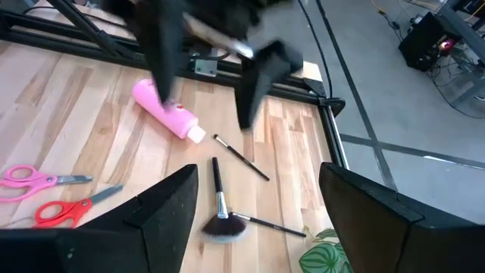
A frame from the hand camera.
[request] What distance along the pointing axis separates the jaws from the white cap at (x=195, y=133) (millimetres)? A rough figure will do.
[reply] 332 millimetres
[request] Tell me the distance from the viewpoint to the pink squeeze bottle at (x=172, y=114). Measure in millimetres. A rough figure will do.
[reply] 455 millimetres
[request] how far left or right do the fingers have to go to be in line with the white cap at (x=195, y=133)
Measure in millimetres. A rough figure will do.
[reply] left: 95 millimetres
[request] What side-to-side motion aligns the claw with the pink squeeze bottle at (x=172, y=114) (millimetres)? A rough figure will do.
[reply] left: 138 millimetres
